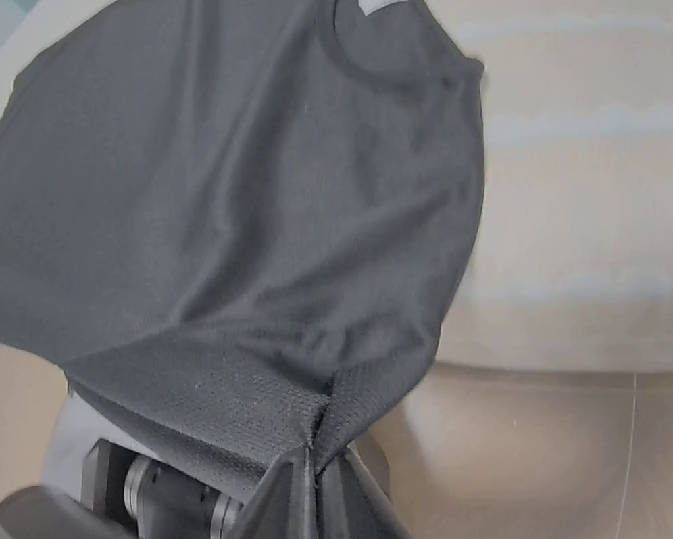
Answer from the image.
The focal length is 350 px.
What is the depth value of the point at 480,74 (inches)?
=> ~6.4 in
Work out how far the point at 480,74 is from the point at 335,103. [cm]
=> ~7.9 cm
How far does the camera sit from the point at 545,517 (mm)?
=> ~413 mm
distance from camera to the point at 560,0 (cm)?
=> ~16.3 cm
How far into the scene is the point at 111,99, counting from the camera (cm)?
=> ~25.6 cm
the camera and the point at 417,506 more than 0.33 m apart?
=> yes
